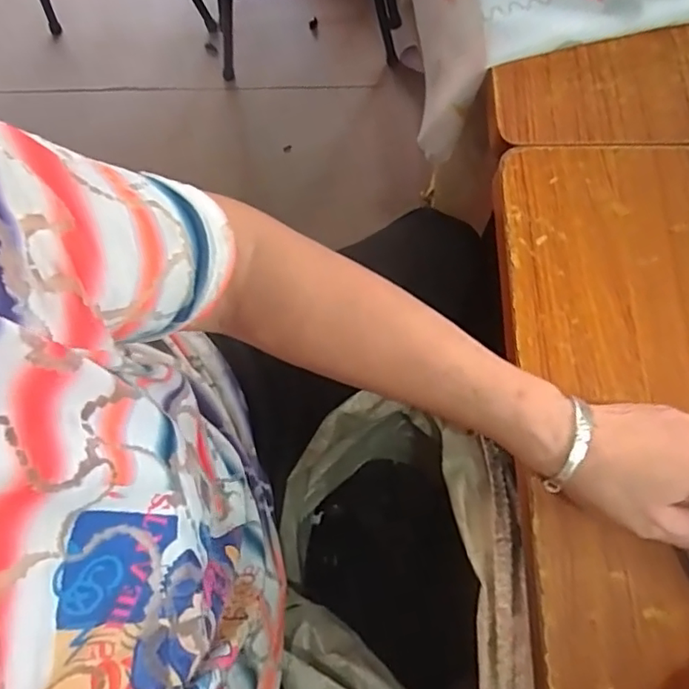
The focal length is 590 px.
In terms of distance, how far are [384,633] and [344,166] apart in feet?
2.584

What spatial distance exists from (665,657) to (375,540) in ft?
1.466

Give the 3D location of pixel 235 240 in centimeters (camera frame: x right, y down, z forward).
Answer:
(-6.2, -6.0, 32.8)

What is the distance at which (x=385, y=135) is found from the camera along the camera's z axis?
1.093 meters

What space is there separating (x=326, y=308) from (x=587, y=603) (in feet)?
0.824

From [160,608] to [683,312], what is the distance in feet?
1.281

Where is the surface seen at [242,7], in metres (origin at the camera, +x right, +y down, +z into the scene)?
(-0.193, -0.636, 1.048)

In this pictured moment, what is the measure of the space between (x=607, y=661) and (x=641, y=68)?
1.459 feet

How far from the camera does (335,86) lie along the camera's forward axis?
3.829 ft

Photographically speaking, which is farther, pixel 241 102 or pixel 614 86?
pixel 241 102

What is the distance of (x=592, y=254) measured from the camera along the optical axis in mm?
441

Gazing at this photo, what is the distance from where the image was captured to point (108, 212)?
9.96 inches

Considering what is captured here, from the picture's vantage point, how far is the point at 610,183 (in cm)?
45.7

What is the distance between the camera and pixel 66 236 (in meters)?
0.230

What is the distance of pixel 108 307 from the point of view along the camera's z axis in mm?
258

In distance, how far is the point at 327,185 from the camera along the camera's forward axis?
3.708 feet

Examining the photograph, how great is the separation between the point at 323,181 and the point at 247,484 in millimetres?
789

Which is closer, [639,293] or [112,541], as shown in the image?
[112,541]

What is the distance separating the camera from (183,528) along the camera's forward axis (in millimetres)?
295

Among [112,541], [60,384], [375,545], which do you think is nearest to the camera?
[60,384]

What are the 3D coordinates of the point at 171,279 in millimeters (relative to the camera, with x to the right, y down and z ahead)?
(-83, -32, 281)

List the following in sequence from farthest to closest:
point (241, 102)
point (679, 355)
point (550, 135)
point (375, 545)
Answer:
point (241, 102), point (375, 545), point (550, 135), point (679, 355)

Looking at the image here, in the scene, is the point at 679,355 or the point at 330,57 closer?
the point at 679,355
